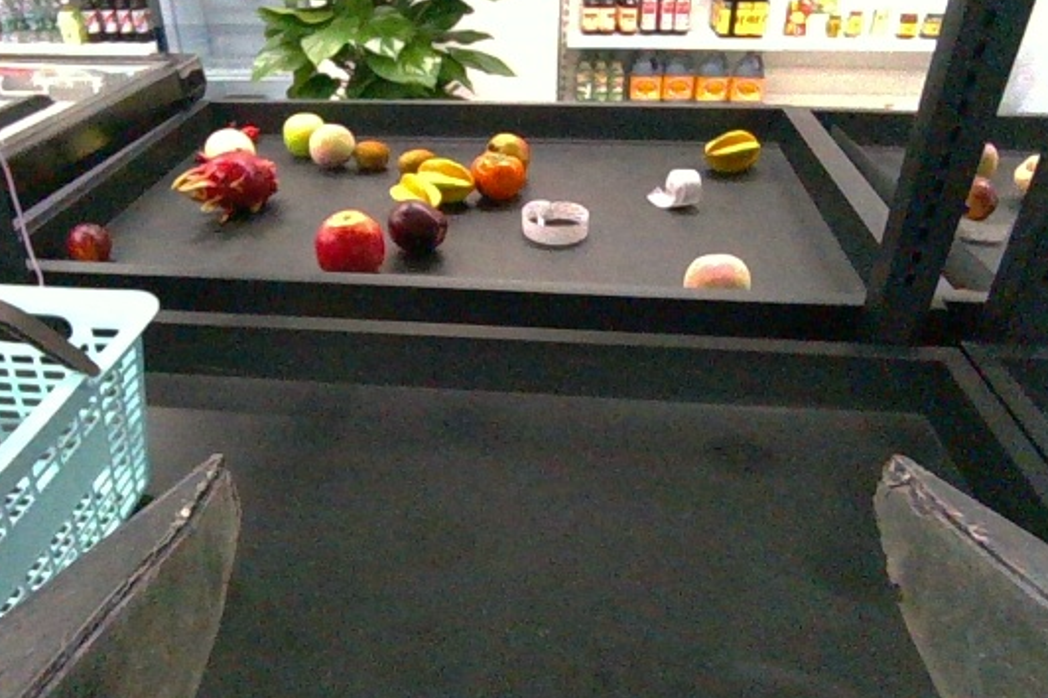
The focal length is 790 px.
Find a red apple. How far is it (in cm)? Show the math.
Location: (349, 245)
Edges: (316, 240), (383, 240)
Span in pixels = 383 - 316 = 67 px
True span ≈ 8.6 cm
Distance = focal length × true span / span in pixels = 790 × 8.6 / 67 = 101.4 cm
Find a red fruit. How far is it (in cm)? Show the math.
Location: (231, 182)
Edges: (192, 197), (275, 171)
Span in pixels = √((275 - 192)² + (197 - 171)²) = 87 px
True span ≈ 12.8 cm
Distance = focal length × true span / span in pixels = 790 × 12.8 / 87 = 116.2 cm
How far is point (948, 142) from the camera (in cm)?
69.1
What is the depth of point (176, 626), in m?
0.084
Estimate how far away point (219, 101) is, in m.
1.529
